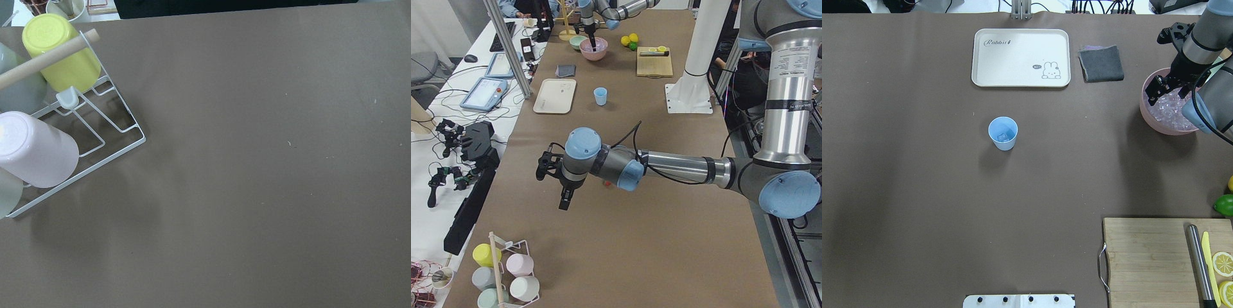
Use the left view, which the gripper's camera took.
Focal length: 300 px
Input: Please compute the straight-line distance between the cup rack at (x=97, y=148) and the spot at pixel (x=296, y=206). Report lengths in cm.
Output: ~31 centimeters
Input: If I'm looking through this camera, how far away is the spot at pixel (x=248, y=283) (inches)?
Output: Depth: 16 inches.
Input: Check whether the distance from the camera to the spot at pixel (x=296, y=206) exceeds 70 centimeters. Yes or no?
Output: No.
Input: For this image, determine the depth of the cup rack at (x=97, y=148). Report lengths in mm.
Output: 460 millimeters, roughly.
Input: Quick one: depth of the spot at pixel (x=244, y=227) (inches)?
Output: About 17 inches.
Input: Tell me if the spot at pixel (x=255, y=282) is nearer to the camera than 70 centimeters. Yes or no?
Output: Yes.
